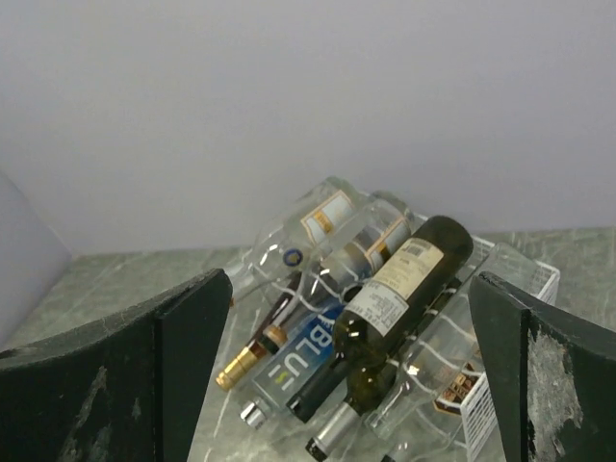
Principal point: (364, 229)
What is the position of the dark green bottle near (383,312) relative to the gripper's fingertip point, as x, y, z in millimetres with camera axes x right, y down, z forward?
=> (26, 71, 303)
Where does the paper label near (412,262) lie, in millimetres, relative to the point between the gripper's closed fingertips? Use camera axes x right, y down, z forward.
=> (61, 20, 338)
